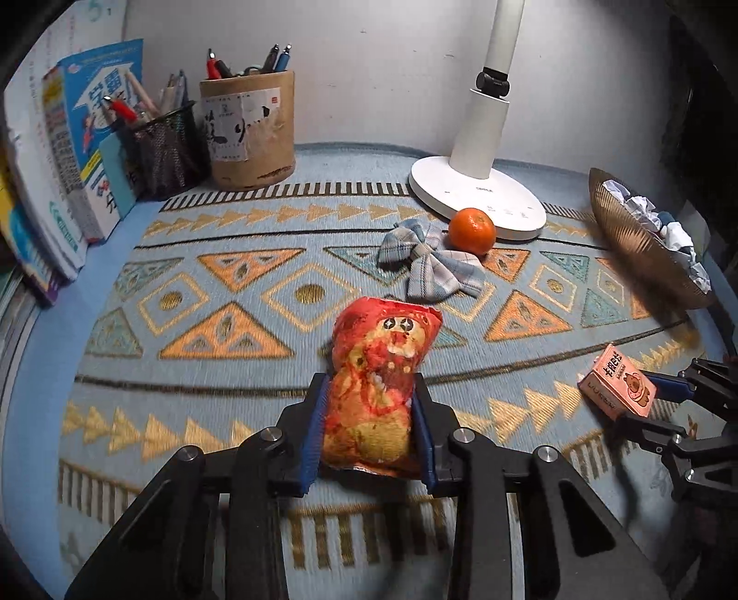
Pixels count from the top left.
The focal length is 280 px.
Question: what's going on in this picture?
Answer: A black gripper is holding a red snack packet over a patterned cloth on a desk, with another gripper at the right by a small pink box.

Question: From this vantage point, how far off is the red snack bag at (380, 369)? Use a full sentence.
Answer: In camera coordinates, the red snack bag at (380, 369) has a depth of 4.2 in.

Question: Find the real distance, not the image one, between the point at (306, 522) and the red snack bag at (380, 369). Use a full sentence.
Answer: The Euclidean distance from the point at (306, 522) to the red snack bag at (380, 369) measures 3.0 in.

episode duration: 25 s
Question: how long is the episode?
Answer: 25 seconds

Question: Estimate the distance between the camera and the point at (306, 291). Tell me briefly.
Answer: The point at (306, 291) is at a depth of 6.9 in.

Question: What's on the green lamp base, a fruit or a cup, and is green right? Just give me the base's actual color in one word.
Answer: White

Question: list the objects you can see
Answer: There's a red snack bag, an orange fruit, a plaid bow, a small pink box, a lamp, two pen holders, some books and a basket of crumpled items.

